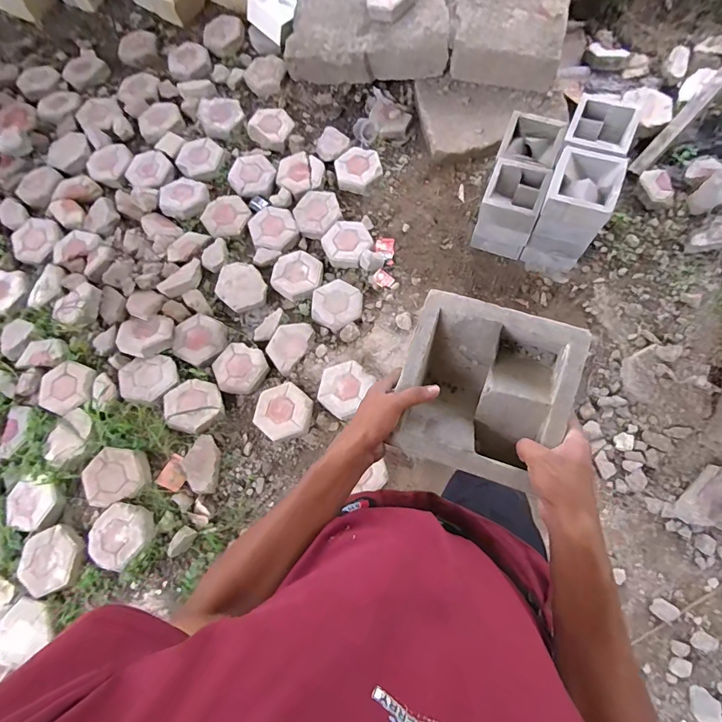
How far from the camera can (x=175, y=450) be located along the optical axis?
1.477 metres

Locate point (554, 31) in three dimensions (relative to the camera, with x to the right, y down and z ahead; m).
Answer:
(0.770, -1.291, 1.638)

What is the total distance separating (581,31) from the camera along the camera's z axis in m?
1.941

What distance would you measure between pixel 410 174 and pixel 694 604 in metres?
1.933

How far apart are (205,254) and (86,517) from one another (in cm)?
109.3

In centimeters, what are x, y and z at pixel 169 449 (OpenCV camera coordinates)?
(-68.9, 33.0, 147.5)

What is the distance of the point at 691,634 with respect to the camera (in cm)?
116.2

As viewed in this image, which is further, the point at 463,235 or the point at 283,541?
the point at 463,235

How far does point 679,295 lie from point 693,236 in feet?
0.820

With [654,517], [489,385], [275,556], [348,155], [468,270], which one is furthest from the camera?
[348,155]

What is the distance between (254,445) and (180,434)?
10.59 inches

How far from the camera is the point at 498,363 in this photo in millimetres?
505

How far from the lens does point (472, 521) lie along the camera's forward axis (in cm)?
49.2

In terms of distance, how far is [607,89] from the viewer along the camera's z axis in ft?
5.948

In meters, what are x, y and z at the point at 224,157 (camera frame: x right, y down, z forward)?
(-0.626, -0.936, 1.967)

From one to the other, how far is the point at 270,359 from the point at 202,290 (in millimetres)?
448

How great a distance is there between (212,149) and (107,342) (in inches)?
40.09

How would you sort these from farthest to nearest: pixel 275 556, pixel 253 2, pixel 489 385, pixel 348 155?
pixel 253 2, pixel 348 155, pixel 489 385, pixel 275 556

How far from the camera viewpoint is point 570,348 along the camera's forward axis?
1.507 ft

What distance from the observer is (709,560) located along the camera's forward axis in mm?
1204

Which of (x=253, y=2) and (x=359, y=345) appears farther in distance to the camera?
(x=253, y=2)

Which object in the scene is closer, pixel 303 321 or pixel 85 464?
pixel 85 464

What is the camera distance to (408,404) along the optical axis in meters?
0.465
